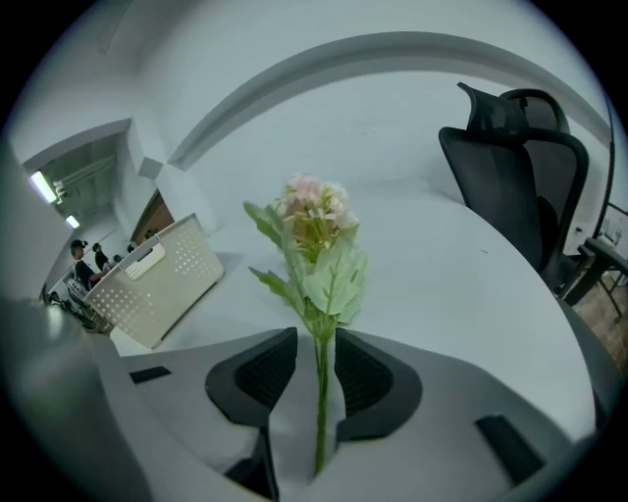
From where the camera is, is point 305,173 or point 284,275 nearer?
point 284,275

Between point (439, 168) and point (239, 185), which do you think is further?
point (239, 185)

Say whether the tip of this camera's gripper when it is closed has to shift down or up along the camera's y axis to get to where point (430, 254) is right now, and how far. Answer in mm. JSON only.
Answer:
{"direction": "up", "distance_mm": 51}

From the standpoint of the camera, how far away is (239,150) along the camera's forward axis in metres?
0.876

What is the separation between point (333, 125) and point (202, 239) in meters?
0.857

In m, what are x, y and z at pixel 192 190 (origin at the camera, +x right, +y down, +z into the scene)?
(-1.224, -0.631, 1.185)

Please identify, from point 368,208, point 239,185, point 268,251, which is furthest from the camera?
point 239,185

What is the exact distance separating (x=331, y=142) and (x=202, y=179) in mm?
1203

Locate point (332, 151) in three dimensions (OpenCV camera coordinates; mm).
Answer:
(102, -584, 752)

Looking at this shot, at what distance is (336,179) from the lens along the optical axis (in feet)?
2.770

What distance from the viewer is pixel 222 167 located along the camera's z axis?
987 millimetres

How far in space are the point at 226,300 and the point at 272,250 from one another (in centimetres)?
15.4

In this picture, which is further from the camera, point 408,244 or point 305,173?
point 305,173

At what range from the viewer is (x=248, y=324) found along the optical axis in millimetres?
174

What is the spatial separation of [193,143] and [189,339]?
1.549 metres

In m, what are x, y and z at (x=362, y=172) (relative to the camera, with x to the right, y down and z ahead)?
(0.278, -0.469, 0.773)

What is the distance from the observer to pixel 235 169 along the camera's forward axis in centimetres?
97.3

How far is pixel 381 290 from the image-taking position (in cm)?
17.0

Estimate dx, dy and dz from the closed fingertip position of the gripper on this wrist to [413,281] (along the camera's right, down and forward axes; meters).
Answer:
(0.133, -0.016, 0.060)

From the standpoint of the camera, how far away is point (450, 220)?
9.84 inches

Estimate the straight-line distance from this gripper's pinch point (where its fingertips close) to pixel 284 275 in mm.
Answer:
149

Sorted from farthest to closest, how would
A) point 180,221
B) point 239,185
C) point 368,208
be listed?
point 239,185, point 368,208, point 180,221

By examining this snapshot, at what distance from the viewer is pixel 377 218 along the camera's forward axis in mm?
341

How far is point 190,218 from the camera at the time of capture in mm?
209

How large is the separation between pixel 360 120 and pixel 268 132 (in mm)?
560

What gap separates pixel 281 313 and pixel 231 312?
0.289ft

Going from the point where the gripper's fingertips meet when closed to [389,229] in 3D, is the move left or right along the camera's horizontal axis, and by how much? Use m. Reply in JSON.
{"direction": "right", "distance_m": 0.160}
